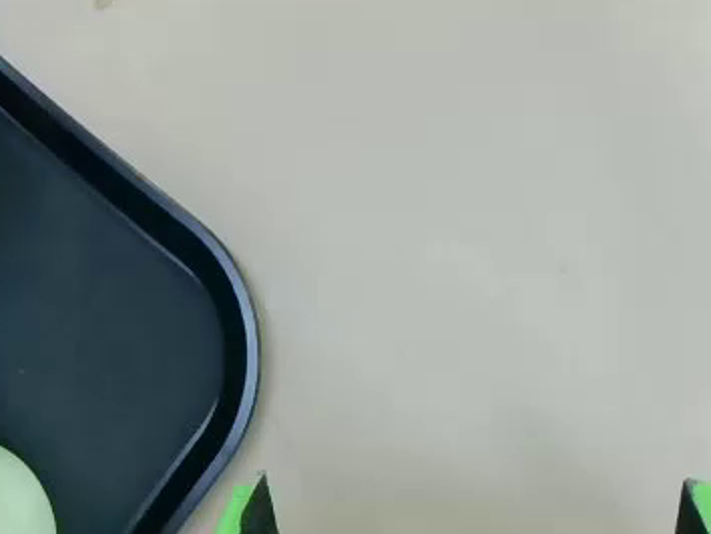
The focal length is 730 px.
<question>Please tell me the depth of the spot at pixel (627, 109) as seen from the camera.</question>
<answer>27 cm</answer>
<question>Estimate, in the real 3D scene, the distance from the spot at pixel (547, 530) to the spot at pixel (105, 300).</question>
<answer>18 cm</answer>
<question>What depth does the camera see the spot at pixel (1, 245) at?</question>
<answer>26 cm</answer>
